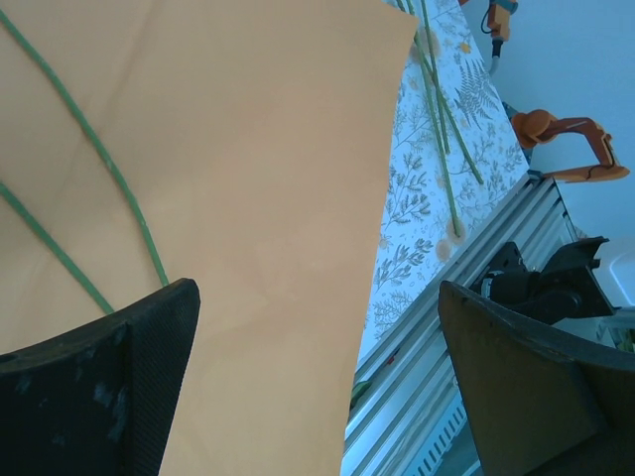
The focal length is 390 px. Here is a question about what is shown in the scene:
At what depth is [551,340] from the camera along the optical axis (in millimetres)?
85

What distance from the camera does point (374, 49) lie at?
46.6 cm

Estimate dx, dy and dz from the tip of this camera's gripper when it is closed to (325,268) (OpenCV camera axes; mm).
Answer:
(11, 10, 230)

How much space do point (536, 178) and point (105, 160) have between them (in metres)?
0.69

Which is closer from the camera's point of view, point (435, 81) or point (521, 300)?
point (521, 300)

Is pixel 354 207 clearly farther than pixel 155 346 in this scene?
Yes

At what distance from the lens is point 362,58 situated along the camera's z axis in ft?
1.48

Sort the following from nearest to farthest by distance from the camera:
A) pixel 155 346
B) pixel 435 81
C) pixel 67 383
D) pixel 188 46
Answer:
1. pixel 67 383
2. pixel 155 346
3. pixel 188 46
4. pixel 435 81

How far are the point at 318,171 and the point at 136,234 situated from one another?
184 millimetres

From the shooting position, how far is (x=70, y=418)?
0.07 m

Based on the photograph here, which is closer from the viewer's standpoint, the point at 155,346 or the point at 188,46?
the point at 155,346

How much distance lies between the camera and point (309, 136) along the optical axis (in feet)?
1.28

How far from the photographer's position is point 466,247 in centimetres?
52.0

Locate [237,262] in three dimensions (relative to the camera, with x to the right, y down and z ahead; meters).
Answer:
(-0.064, 0.020, 0.328)

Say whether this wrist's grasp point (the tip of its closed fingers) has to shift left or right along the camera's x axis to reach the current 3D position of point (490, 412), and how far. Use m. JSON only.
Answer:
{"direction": "right", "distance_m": 0.046}

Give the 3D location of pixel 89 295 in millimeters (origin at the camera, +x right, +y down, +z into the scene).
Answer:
(-153, 38, 264)

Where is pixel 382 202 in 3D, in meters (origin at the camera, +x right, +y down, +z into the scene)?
(0.077, -0.040, 0.437)

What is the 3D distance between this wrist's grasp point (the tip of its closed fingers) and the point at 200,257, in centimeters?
18.6

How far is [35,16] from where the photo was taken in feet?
0.88

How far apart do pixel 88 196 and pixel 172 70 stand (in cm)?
12.6

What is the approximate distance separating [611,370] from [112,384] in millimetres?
99

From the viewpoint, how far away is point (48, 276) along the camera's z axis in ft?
0.82

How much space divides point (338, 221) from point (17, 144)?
0.876 feet

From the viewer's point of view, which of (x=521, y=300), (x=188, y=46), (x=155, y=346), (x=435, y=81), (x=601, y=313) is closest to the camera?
(x=155, y=346)

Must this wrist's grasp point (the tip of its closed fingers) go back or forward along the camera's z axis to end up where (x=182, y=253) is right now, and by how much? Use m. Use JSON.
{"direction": "forward", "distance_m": 0.154}

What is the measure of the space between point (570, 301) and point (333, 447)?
286 millimetres

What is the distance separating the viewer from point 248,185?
0.34m
